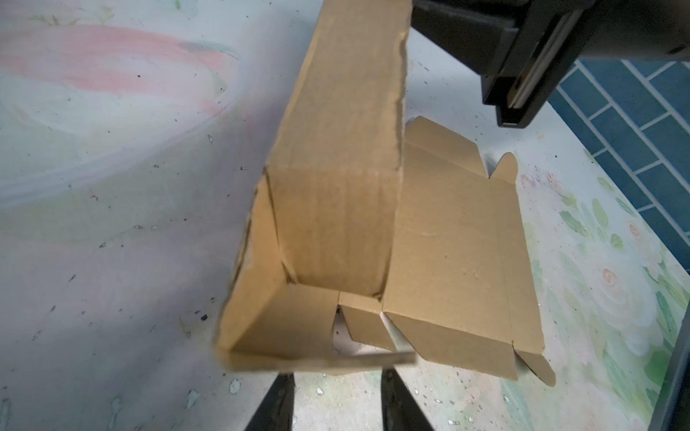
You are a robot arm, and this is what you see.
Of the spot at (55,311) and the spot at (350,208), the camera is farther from the spot at (55,311).
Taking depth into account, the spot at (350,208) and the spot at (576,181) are 515 mm apart.
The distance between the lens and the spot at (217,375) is 152 mm.
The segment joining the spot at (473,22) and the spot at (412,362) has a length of 191 mm.
